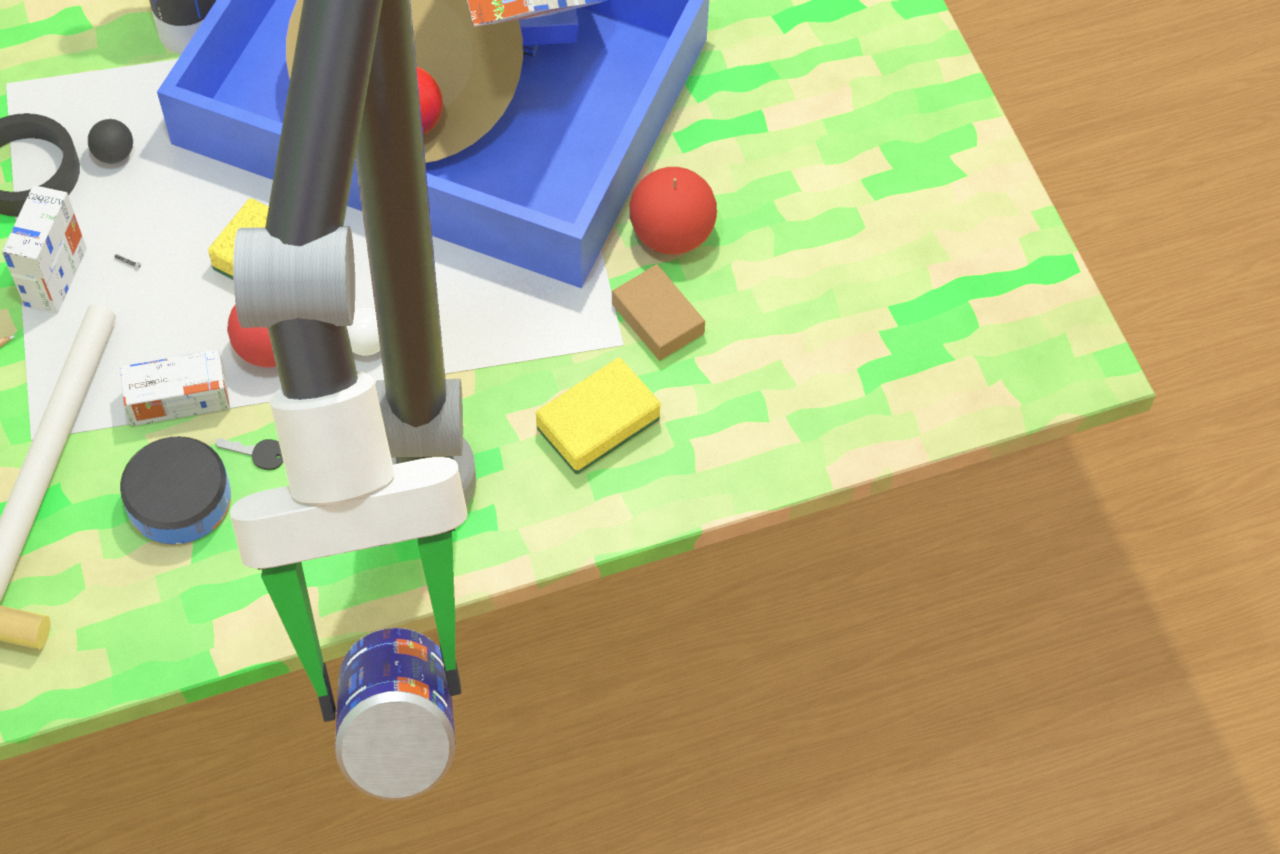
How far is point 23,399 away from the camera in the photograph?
5.921ft

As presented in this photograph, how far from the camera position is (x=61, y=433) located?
1.76m

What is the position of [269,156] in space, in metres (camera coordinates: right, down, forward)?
(-0.324, -0.237, 1.888)

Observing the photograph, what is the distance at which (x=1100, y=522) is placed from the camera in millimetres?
2532

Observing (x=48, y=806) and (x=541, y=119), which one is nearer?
(x=541, y=119)

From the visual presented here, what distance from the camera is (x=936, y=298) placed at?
73.71 inches

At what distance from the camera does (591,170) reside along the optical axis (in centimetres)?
192.8

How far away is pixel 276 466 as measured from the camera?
69.82 inches

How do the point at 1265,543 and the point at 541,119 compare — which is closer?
the point at 541,119

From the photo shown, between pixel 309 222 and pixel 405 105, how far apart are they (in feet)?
0.50

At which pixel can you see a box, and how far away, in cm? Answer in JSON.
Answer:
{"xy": [658, 312], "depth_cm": 183.1}

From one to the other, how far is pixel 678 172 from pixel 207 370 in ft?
1.42

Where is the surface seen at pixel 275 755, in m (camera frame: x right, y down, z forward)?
(-0.401, 0.361, 2.370)

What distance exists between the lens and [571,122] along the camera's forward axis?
1954 millimetres

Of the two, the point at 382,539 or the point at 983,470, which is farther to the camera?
the point at 983,470

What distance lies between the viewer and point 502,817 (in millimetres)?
2339

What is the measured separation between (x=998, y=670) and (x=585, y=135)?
85.8 cm

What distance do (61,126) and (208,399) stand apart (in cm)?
31.9
